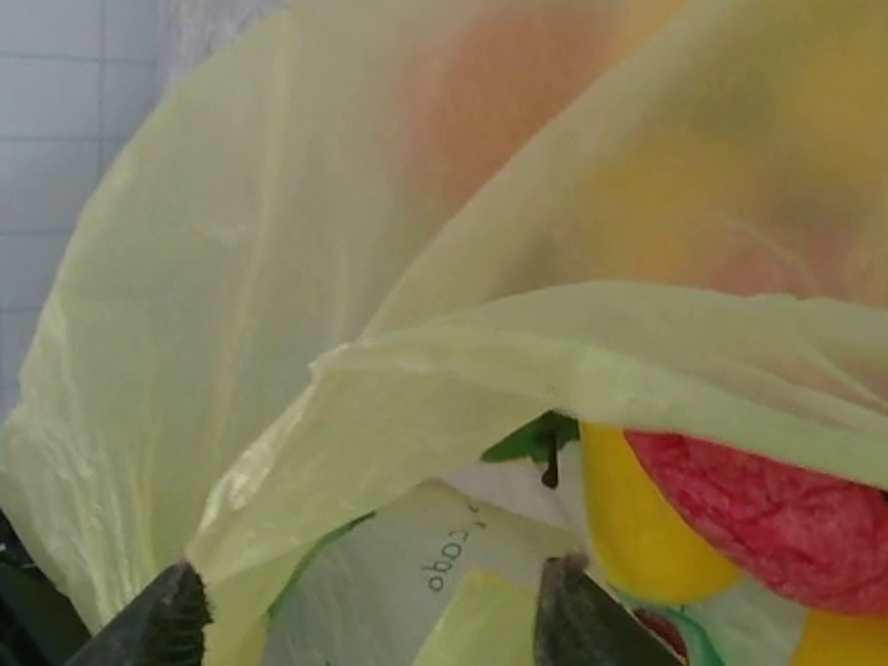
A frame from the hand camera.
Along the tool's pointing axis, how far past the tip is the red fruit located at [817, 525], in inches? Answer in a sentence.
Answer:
The fingertips would come level with the red fruit located at [817, 525] after a forward move of 1.1 inches.
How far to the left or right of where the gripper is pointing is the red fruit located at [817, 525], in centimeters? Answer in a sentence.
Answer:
Compared with the fingertips, the red fruit located at [817, 525] sits off to the side by 7.1 centimeters to the right.
